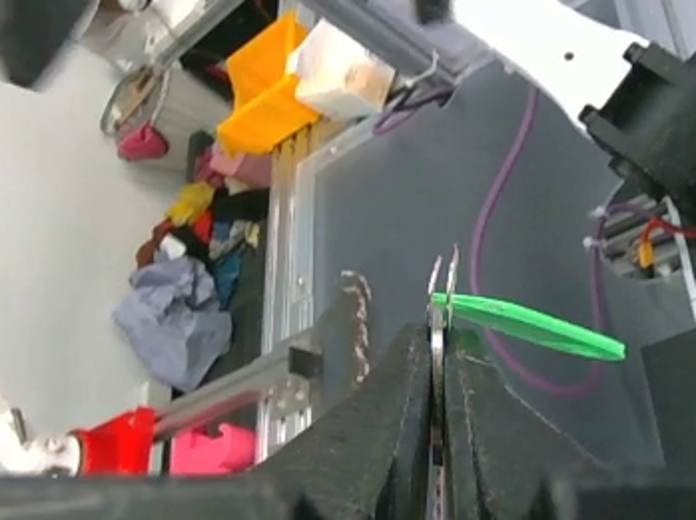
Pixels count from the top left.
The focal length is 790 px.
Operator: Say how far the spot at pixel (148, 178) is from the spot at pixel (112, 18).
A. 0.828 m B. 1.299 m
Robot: B
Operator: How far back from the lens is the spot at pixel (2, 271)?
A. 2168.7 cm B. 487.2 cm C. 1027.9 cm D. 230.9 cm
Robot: D
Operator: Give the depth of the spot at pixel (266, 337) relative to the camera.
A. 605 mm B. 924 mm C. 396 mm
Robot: B
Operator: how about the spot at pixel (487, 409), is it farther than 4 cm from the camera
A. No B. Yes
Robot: B
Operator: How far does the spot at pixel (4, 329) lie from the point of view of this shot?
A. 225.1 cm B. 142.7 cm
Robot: A
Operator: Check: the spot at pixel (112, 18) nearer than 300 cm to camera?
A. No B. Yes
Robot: B
